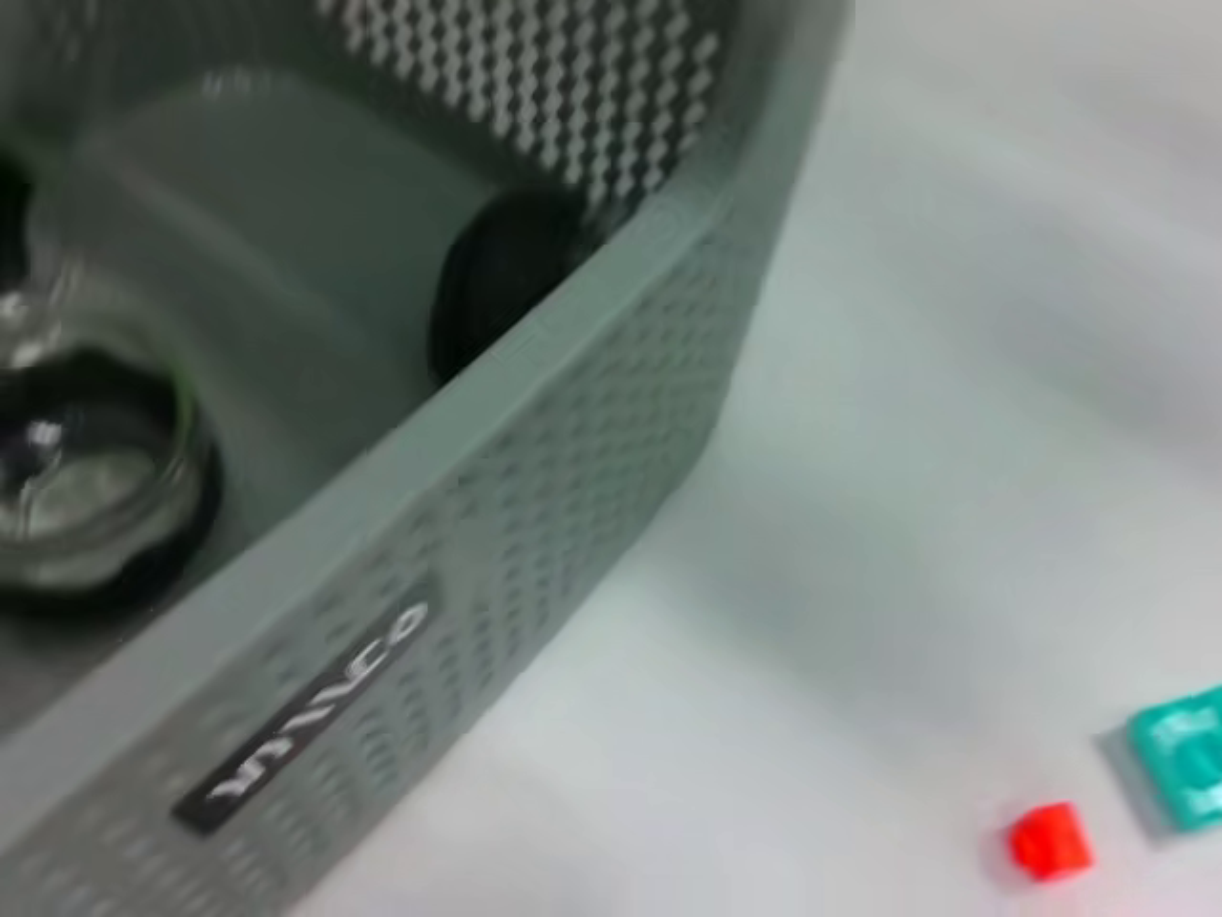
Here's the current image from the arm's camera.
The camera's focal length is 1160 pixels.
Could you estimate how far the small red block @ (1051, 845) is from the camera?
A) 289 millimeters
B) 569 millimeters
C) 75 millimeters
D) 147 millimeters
A
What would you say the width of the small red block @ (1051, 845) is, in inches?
0.7 inches
